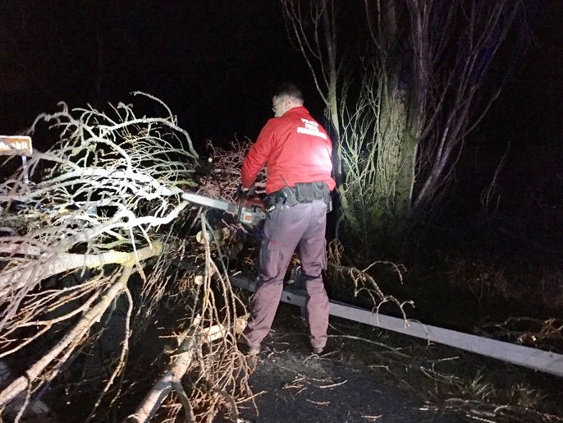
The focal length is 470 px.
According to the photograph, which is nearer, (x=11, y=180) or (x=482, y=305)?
(x=11, y=180)

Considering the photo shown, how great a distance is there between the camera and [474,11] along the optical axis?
4337 mm

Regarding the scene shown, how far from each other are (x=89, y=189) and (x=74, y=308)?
157 cm

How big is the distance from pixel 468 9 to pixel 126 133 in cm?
354

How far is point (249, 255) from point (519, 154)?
449 centimetres

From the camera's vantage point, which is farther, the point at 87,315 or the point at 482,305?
the point at 482,305

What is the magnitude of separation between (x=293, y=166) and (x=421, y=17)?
2242 millimetres

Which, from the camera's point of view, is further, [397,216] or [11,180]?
[397,216]

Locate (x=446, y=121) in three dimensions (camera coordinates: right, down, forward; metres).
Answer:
(1.73, -0.95, 4.89)

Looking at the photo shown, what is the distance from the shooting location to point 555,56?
6.51m

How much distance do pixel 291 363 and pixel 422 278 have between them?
5.69 feet

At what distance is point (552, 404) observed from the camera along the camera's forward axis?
2773 millimetres

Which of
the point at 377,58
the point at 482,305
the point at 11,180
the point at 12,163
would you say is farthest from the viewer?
the point at 12,163

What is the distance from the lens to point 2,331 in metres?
3.82

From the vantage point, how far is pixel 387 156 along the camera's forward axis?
484 cm

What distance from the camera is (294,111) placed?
332cm

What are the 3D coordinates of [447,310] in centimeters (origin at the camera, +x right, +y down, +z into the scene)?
(142, 84, 394)

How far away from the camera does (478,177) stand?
6542 mm

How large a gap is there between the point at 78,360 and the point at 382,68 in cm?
378

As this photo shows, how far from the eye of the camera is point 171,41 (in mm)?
12514

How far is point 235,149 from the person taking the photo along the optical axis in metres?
5.30

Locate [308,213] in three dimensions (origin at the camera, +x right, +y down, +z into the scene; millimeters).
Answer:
(192, 17, 3245)

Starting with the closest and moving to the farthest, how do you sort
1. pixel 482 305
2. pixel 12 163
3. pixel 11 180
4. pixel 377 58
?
pixel 11 180, pixel 482 305, pixel 377 58, pixel 12 163
